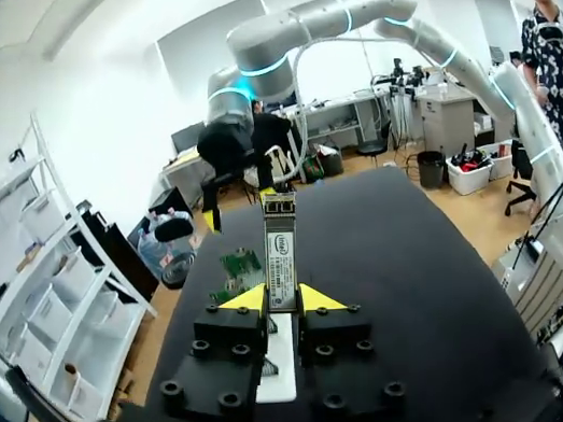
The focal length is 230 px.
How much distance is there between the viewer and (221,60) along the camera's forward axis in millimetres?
2517

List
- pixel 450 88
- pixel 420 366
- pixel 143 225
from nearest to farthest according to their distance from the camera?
1. pixel 420 366
2. pixel 450 88
3. pixel 143 225

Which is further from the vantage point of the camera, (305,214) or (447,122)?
(447,122)

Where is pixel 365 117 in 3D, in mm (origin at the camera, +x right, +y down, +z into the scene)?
(1096, -1203, 2628)

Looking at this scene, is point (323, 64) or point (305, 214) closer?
point (305, 214)

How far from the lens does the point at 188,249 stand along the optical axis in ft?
6.60

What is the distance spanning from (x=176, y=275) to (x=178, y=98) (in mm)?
2709

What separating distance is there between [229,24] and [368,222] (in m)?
3.18

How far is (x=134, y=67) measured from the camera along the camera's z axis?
2.27 m

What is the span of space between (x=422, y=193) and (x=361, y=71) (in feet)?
8.95

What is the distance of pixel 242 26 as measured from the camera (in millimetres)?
303

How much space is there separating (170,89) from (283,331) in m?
3.52

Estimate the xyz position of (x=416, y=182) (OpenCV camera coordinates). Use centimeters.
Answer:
(127.7, -25.8, 186.8)

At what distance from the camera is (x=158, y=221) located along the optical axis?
6.734 ft

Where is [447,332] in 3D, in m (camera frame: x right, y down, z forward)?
(0.251, 0.188, 0.239)

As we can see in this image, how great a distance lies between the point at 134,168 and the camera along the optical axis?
2.28 meters

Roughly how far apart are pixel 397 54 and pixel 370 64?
1.458 ft

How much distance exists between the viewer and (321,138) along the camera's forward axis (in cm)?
278.2

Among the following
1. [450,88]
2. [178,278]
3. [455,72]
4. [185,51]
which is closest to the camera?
[455,72]

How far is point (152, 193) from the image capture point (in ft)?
8.28

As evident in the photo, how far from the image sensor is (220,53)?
245.8 centimetres

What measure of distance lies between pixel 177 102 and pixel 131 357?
3231 mm

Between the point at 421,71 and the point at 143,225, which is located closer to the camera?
the point at 421,71
